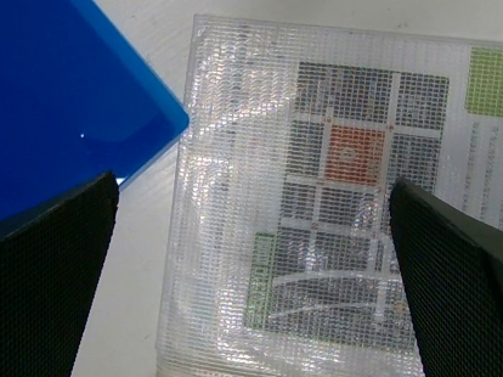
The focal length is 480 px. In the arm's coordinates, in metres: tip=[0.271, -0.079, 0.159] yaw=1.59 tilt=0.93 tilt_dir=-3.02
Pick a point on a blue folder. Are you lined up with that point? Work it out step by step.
Blue folder: at (18, 96)
Where the gripper would land if lowered vertically: (292, 166)
Gap right in the image ≈ -0.184 m
Gap up in the image ≈ 0.043 m
Image right, in the arm's axes = (cos(yaw), sin(yaw)) = (cos(1.59), sin(1.59)) = (-0.019, 1.000)
Image up, in the arm's axes = (-sin(yaw), cos(yaw)) = (-1.000, -0.019)
Move = gap right * image right + gap up * image up = -0.184 * (-0.019, 1.000) + 0.043 * (-1.000, -0.019) = (-0.040, -0.185) m
Target = tip + move = (0.271, -0.079) + (-0.040, -0.185) = (0.231, -0.264) m
Distance to move = sqrt((-0.040)^2 + (-0.185)^2) = 0.189 m
Lined up (within 0.02 m)? 0.189 >= 0.02, so no
